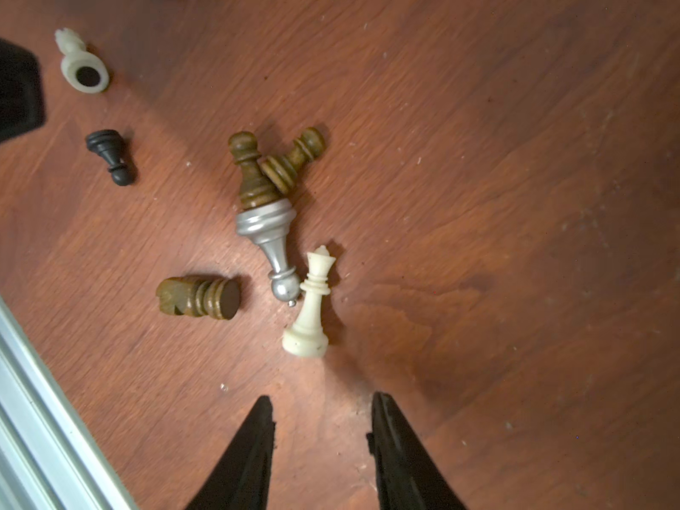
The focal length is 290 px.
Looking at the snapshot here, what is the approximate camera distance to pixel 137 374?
0.145m

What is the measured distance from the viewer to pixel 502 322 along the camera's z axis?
0.114 meters

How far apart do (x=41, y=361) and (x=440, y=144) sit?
235 mm

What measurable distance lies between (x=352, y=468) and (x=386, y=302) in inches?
2.83

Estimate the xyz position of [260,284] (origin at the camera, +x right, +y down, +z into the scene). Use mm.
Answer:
(-37, 12, 129)

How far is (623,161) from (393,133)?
81 mm

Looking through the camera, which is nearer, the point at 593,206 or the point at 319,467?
the point at 593,206

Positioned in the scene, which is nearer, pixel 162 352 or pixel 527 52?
pixel 527 52

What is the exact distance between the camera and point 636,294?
0.106 meters

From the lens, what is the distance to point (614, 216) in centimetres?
10.6

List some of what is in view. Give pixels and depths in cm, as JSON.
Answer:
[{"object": "white queen", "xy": [312, 304], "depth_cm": 11.7}]

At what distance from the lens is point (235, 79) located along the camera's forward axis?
12.3cm

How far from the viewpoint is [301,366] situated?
0.422 ft

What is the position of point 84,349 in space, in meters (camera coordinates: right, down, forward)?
(-0.139, 0.048, 0.150)

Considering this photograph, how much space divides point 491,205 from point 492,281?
2.7 cm

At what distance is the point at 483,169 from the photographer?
0.111 metres

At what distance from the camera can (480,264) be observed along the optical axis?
11.4 centimetres
